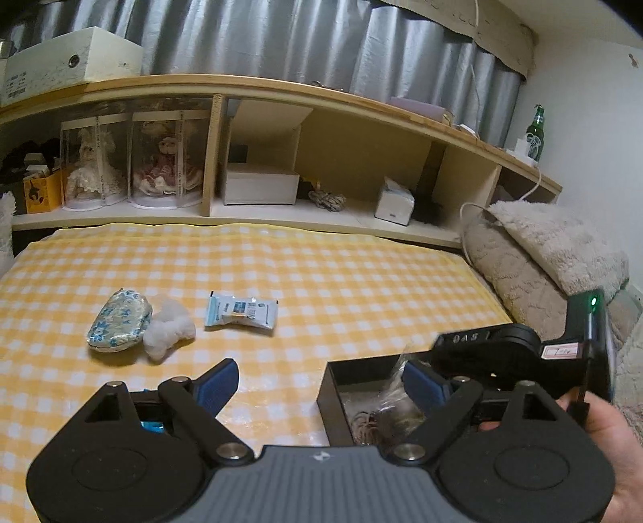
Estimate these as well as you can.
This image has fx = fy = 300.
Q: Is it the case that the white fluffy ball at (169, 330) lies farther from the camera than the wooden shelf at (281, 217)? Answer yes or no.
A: no
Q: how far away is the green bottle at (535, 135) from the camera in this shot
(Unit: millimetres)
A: 742
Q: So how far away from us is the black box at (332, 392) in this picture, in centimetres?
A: 28.2
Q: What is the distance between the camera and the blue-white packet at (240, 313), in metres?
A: 0.385
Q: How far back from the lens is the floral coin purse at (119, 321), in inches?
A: 11.4
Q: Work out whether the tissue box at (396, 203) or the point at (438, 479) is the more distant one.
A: tissue box at (396, 203)
